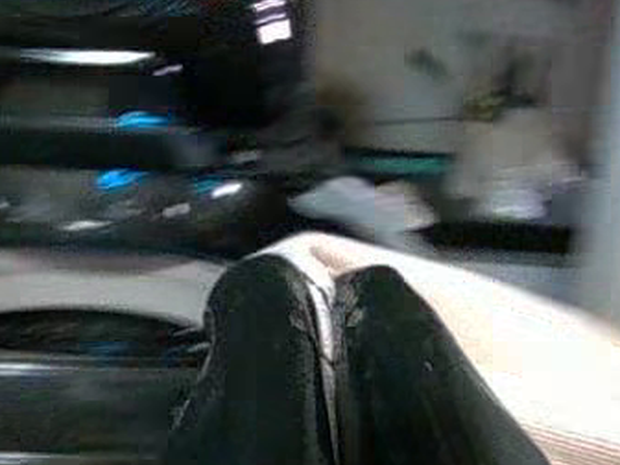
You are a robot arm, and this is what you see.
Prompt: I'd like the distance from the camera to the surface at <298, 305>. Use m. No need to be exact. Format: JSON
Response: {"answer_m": 0.08}

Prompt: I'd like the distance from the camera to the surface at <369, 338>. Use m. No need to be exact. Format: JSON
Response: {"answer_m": 0.08}

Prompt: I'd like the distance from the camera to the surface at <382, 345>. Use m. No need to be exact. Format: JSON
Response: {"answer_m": 0.07}

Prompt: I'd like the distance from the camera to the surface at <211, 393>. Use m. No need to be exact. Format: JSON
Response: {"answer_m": 0.07}

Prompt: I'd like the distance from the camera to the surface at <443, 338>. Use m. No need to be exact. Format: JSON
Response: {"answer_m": 0.07}

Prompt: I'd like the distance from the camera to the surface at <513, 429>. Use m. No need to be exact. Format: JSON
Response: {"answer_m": 0.07}

